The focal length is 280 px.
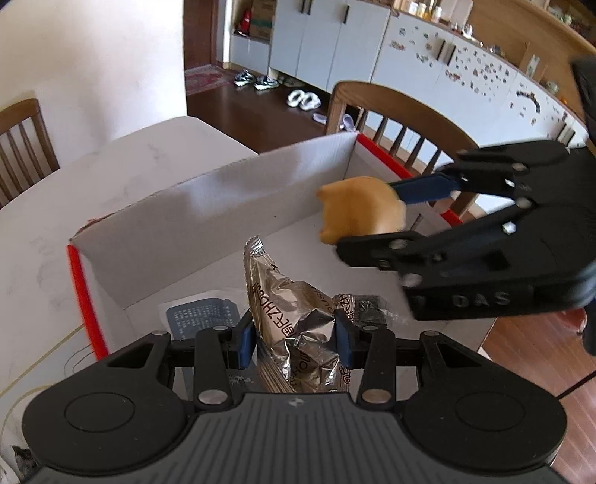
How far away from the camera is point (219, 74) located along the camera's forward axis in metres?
2.384

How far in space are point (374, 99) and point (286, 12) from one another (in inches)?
73.86

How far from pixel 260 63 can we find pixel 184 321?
2.717 m

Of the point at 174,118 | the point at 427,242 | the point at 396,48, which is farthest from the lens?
the point at 396,48

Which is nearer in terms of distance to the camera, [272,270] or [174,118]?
[272,270]

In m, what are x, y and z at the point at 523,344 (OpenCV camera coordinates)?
(1.227, 0.531, 1.048)

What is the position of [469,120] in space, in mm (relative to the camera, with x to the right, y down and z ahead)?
(1035, -745, 1293)

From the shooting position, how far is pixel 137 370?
0.211ft

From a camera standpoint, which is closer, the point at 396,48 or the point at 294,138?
the point at 396,48

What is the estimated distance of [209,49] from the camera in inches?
93.98

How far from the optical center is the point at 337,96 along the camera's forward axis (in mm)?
634

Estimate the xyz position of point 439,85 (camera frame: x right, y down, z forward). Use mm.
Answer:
(865, -969, 1302)

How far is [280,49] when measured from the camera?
1.960 meters

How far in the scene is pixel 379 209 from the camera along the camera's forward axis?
149 millimetres

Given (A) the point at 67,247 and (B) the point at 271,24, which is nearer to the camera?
(A) the point at 67,247

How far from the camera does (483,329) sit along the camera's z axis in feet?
0.519

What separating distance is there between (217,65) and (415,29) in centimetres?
220.8

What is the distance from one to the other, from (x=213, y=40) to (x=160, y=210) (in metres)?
3.147

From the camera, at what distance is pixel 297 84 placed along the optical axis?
2181 millimetres

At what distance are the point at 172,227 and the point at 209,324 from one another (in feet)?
0.270

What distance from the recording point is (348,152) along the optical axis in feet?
0.917

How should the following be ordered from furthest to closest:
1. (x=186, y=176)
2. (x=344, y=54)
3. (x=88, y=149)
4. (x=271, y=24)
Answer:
(x=271, y=24), (x=344, y=54), (x=88, y=149), (x=186, y=176)

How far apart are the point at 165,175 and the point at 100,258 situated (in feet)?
0.676
